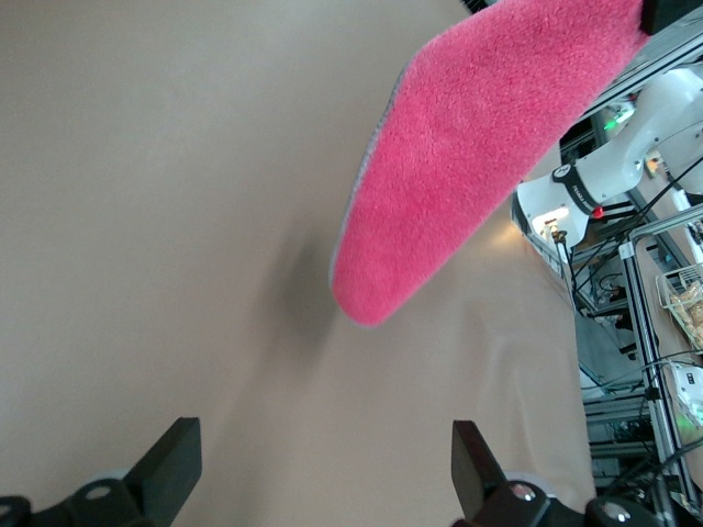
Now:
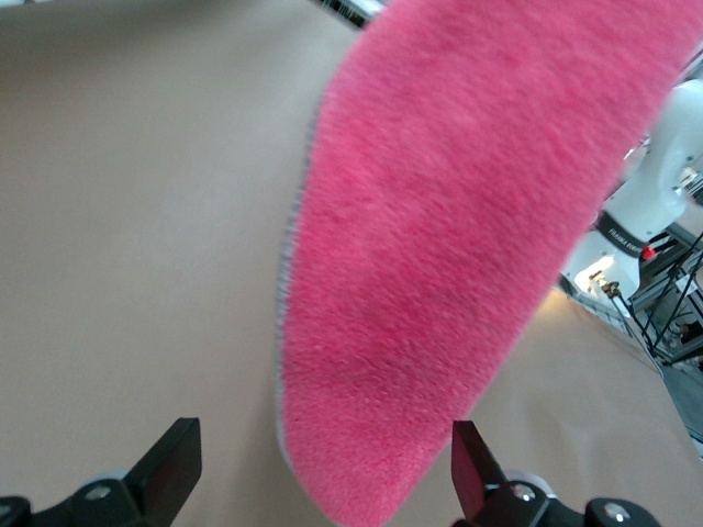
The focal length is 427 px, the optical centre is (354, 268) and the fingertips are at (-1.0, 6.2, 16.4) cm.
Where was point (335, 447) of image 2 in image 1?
[367, 266]
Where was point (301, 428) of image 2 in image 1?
[350, 252]
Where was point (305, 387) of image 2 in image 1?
[361, 228]
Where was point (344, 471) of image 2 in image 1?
[367, 283]
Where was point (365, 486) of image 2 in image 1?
[376, 295]
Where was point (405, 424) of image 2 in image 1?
[409, 259]
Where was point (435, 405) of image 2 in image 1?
[428, 251]
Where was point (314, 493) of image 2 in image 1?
[344, 295]
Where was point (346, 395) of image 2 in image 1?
[383, 236]
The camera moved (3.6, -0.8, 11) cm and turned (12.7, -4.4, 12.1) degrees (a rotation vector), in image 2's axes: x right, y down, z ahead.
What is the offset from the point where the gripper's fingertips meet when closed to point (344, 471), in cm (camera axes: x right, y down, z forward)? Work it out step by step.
Match in image 1: (367, 283)
Lens distortion: small
Without the rotation = (367, 283) rotated by (-12.7, 4.4, -12.1) degrees = (414, 373)
Disparity in y = 373 - 471 = -98 px
Pixels from centre = 373 - 268 = 105 px
Depth = (focal length · move down - pixels from centre · move ahead) / disparity = (427 · (-0.8) - 105 · 11) / (-98) = (-341.6 - 1155) / (-98) = -1496.6 / (-98) = 15.3 cm
Right of the camera = (x - centre x) · depth / focal length = (344 - 354) · 15.3 / 427 = -0.4 cm
Down from the camera = (y - centre y) · depth / focal length = (471 - 268) · 15.3 / 427 = 7.3 cm
Offset = (right, down, depth) - fingertips = (-0.4, 7.3, 15.3) - (-1.0, 6.2, 16.4) = (0.6, 1.1, -1.1) cm
Between the fingers? maybe
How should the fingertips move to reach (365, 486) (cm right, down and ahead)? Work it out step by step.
Match in image 1: (376, 295)
Lens distortion: small
Without the rotation = (376, 295) rotated by (-12.7, 4.4, -12.1) degrees = (426, 384)
Disparity in y = 384 - 486 = -102 px
Pixels from centre = 384 - 268 = 116 px
Depth = (focal length · move down - pixels from centre · move ahead) / disparity = (427 · (-0.8) - 116 · 11) / (-102) = (-341.6 - 1276) / (-102) = -1617.6 / (-102) = 15.9 cm
Right of the camera = (x - centre x) · depth / focal length = (365 - 354) · 15.9 / 427 = 0.4 cm
Down from the camera = (y - centre y) · depth / focal length = (486 - 268) · 15.9 / 427 = 8.1 cm
Offset = (right, down, depth) - fingertips = (0.4, 8.1, 15.9) - (-1.0, 6.2, 16.4) = (1.4, 1.9, -0.5) cm
Between the fingers? no
